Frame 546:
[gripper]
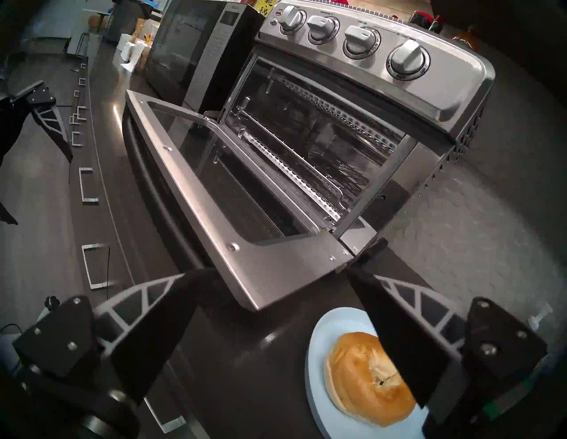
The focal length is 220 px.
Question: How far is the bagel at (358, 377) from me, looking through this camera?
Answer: Approximately 164 millimetres.

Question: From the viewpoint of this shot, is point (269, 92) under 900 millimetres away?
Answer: yes

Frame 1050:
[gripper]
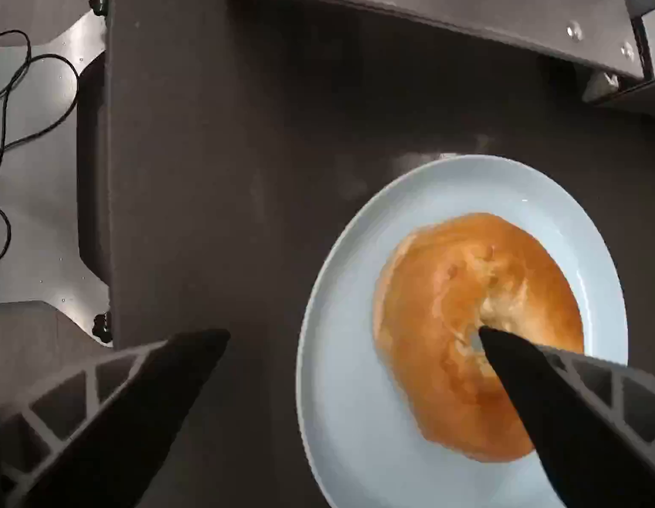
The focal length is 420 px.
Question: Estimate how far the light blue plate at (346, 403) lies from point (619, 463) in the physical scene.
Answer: Looks like 117 millimetres.

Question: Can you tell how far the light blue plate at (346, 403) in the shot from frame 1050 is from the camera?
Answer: Roughly 168 millimetres from the viewpoint.

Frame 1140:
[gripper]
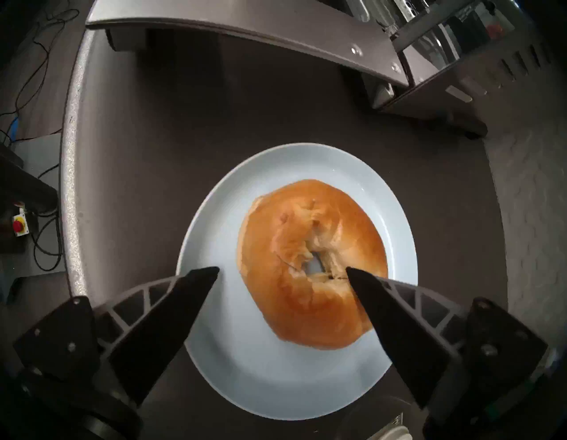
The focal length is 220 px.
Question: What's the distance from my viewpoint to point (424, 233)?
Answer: That's 216 millimetres.

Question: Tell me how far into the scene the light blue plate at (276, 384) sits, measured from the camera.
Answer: Depth: 128 millimetres.

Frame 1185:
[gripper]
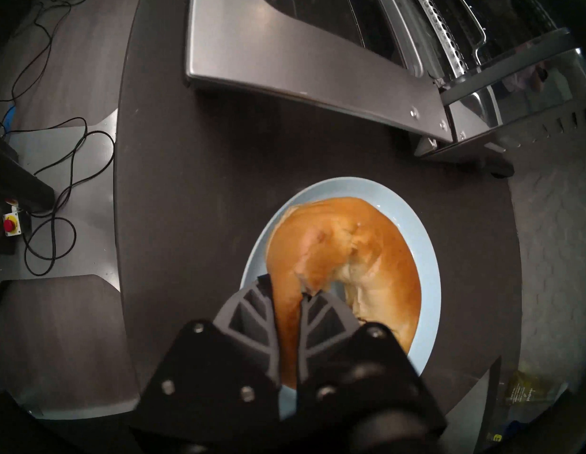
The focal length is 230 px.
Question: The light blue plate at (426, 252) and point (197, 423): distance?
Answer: Estimated: 213 millimetres.

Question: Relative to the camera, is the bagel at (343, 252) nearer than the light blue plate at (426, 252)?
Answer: yes

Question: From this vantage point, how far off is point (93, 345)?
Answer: 687 millimetres.

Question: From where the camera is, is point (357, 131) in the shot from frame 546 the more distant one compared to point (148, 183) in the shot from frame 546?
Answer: yes

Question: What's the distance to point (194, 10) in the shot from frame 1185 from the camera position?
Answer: I'd estimate 72 millimetres.

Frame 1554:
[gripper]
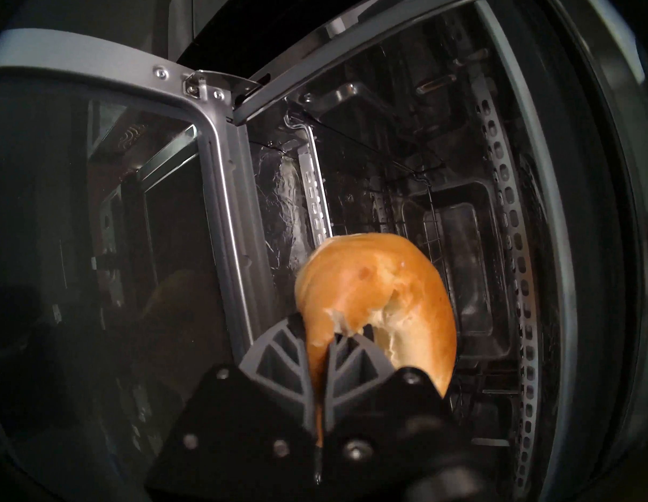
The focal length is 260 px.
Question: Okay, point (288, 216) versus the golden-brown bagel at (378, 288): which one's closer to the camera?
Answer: The golden-brown bagel at (378, 288) is closer to the camera.

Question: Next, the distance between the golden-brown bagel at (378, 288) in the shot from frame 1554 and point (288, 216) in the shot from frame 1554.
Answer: About 136 millimetres, straight-line.

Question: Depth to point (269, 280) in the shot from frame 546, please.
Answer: About 154 millimetres.

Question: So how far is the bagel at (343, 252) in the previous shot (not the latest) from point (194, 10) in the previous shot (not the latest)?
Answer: I get 118 millimetres.

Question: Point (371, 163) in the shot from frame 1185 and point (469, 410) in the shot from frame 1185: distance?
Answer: Close to 450 millimetres.

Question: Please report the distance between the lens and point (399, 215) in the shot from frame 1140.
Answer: Point (399, 215) in the shot from frame 1140 sits about 177 millimetres away.

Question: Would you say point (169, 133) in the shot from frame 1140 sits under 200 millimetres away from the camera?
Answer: yes

